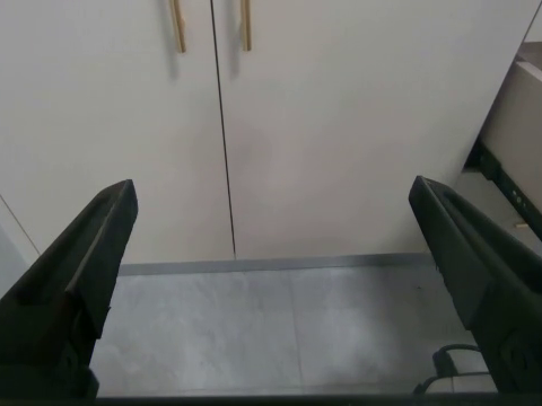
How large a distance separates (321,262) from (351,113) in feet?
1.367

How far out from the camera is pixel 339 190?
65.1 centimetres

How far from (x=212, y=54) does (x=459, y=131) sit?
0.396m

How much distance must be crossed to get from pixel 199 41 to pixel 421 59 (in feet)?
0.967

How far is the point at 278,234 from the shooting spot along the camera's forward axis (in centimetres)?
71.6

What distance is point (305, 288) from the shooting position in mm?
837

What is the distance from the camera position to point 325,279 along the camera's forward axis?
0.856m

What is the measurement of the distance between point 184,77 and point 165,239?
1.089ft

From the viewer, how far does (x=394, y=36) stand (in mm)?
478

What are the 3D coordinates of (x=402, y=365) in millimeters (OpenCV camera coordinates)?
(254, 318, 725)

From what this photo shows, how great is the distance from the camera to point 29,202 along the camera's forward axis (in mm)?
598

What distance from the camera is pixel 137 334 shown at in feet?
2.450

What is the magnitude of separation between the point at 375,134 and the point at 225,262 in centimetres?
44.3

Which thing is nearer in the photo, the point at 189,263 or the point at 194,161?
the point at 194,161

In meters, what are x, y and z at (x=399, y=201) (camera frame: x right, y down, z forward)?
(0.231, -0.003, 0.685)

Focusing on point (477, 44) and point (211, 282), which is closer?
point (477, 44)

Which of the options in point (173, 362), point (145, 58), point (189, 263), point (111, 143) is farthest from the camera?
point (189, 263)

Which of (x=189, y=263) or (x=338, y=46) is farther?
(x=189, y=263)

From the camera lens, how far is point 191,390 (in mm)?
685

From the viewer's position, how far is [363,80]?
0.516 meters

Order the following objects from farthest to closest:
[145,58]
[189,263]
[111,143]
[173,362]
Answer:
[189,263], [173,362], [111,143], [145,58]

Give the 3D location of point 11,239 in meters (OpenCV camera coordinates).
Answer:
(-0.486, 0.069, 0.651)

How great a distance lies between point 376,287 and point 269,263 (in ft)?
0.813
